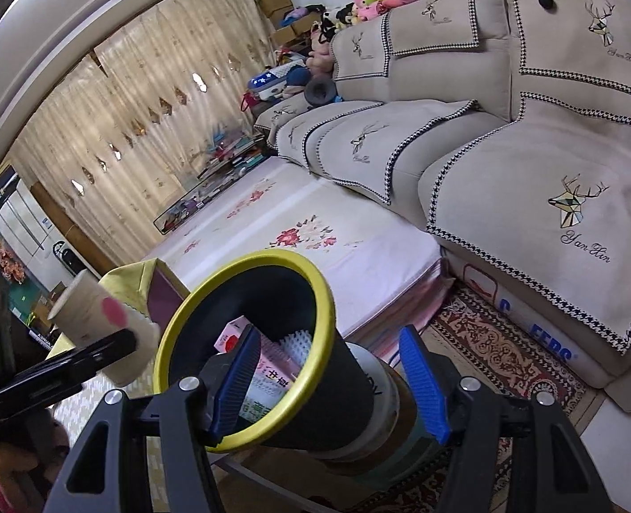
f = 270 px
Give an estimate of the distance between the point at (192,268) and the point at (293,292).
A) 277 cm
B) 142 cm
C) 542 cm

B)

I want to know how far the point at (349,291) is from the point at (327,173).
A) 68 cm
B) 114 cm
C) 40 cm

A)

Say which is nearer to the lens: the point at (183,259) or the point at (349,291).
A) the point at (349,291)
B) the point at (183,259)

A)

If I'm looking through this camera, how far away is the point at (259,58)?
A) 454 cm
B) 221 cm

B)

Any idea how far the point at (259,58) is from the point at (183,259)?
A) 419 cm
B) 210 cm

B)

